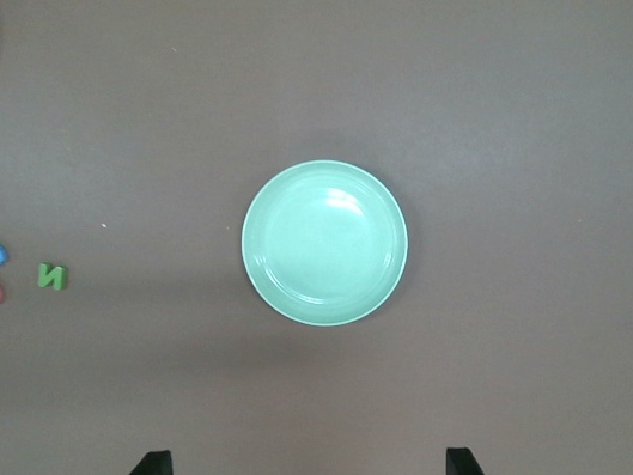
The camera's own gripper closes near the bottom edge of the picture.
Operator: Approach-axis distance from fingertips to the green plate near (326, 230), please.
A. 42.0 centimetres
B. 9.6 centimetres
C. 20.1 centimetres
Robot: A
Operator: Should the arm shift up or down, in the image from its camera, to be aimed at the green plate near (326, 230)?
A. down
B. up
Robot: B
